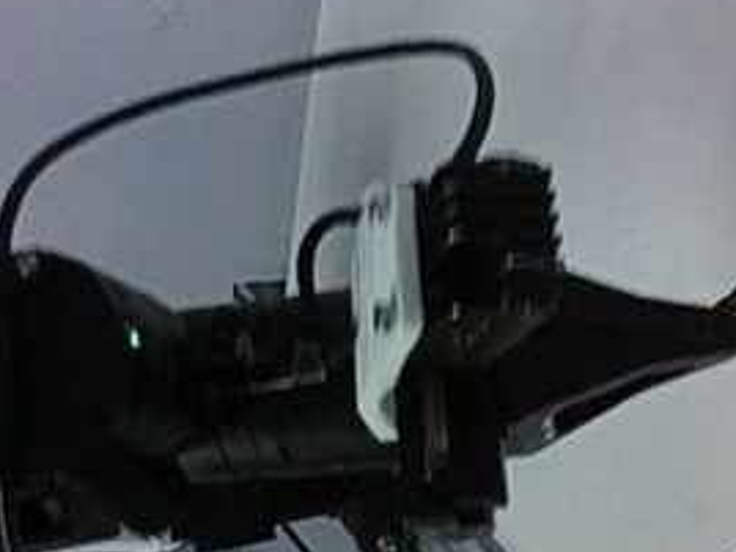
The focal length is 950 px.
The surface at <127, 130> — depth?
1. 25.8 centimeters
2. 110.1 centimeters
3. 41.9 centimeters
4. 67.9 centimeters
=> 4
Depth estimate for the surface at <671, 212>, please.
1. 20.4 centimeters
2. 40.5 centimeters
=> 2
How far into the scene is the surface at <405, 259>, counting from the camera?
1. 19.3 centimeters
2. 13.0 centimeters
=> 1
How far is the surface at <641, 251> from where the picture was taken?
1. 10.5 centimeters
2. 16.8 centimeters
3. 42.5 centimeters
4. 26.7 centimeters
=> 3
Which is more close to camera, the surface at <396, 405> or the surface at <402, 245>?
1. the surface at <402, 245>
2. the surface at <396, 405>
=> 1
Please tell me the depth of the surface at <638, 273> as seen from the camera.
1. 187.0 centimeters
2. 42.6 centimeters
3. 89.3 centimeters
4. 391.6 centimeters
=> 2
